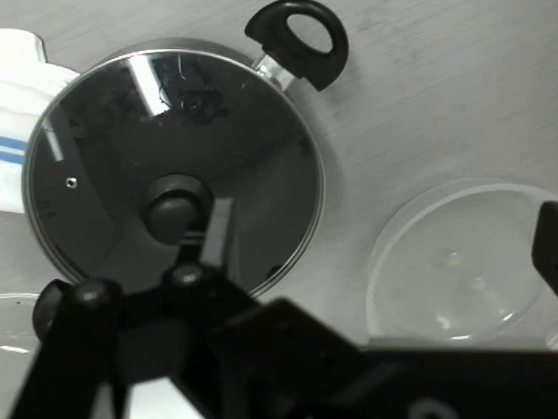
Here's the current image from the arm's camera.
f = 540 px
What's the pot handle seen at (328, 68)'s width?
Approx. 7.9 cm

Judging from the image, how far is the pot handle seen at (328, 68) from the lid seen at (246, 142)?
Approx. 8.9 cm

